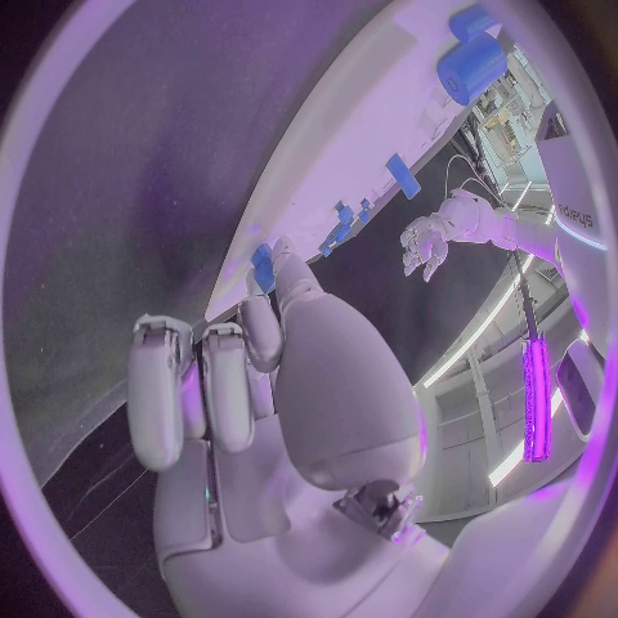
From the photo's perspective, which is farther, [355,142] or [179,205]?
[355,142]

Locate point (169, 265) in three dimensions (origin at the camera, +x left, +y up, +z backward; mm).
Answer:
(69, 18, -73)

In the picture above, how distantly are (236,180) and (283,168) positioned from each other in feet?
0.076

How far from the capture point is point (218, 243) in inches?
3.77

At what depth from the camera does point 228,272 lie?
5.06 inches

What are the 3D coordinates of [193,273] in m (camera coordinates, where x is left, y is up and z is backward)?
(0.070, 0.018, -0.097)

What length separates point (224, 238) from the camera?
0.097 m

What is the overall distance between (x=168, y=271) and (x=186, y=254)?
0.040ft

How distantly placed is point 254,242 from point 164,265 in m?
0.062

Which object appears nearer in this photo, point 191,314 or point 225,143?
point 225,143

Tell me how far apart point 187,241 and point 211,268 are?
0.039 m

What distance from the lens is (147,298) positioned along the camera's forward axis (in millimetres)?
73

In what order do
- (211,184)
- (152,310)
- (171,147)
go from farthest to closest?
1. (152,310)
2. (211,184)
3. (171,147)

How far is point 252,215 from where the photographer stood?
0.302 ft

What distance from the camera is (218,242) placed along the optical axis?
0.310 ft

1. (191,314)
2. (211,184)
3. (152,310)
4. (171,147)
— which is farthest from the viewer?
(191,314)

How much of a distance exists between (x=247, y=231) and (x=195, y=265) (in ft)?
0.121

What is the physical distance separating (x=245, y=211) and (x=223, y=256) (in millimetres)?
35

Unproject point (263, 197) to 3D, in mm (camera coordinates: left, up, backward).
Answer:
(21, 47, -84)

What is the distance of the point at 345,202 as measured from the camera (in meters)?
0.158

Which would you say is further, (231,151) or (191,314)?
(191,314)

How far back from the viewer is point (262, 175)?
0.254ft

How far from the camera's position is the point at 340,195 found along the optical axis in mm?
129
